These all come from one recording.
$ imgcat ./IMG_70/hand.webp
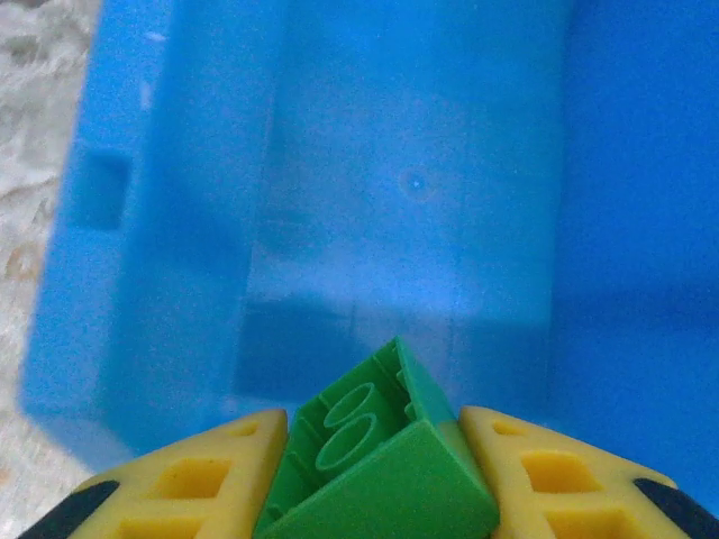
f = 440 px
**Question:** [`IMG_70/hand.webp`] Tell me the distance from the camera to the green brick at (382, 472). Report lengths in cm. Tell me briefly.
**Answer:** Around 6.0 cm.

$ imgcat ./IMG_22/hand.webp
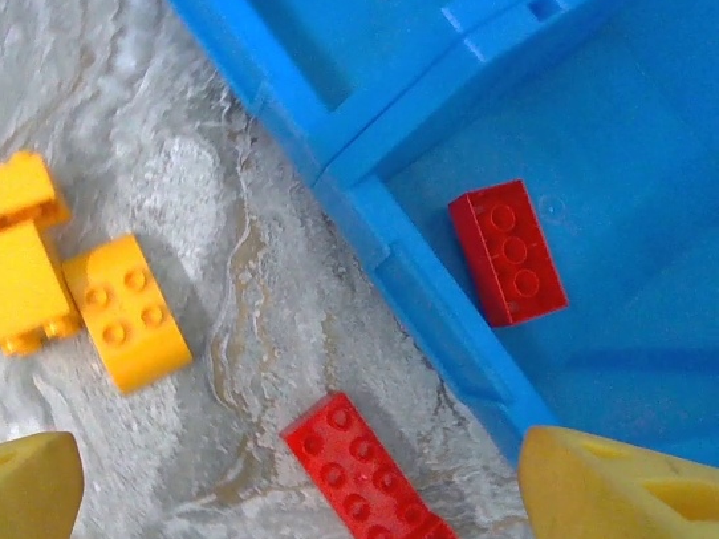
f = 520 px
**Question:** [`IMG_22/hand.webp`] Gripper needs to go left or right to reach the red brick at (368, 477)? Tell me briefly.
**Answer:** Right, no doubt.

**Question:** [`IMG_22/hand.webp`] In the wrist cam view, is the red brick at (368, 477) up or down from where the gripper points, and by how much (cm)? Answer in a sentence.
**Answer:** Nudge it 10.0 cm down.

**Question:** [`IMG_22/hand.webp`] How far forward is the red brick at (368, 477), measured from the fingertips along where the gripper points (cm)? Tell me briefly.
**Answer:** 8.4 cm more.

